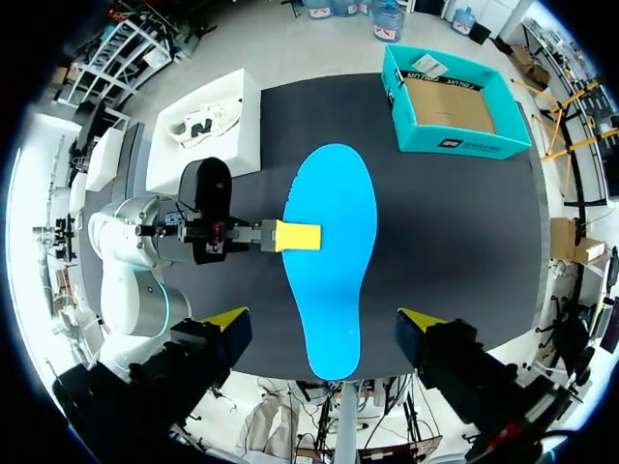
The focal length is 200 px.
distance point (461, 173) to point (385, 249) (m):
0.329
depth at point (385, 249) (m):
0.510
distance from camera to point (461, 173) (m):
0.472
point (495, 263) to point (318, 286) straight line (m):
0.616
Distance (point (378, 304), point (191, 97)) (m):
0.861
